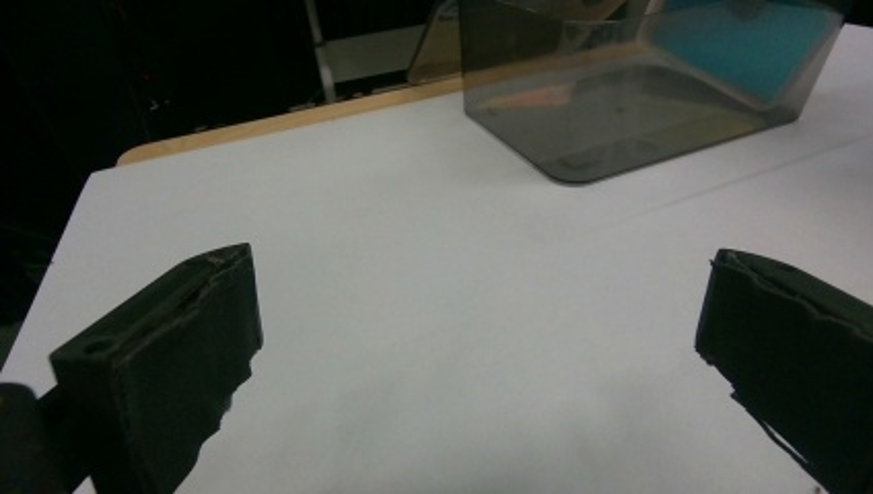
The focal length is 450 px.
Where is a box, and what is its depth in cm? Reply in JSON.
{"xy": [641, 93], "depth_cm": 26.6}
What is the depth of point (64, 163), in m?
1.25
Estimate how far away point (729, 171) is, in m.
0.29
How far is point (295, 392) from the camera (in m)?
0.19
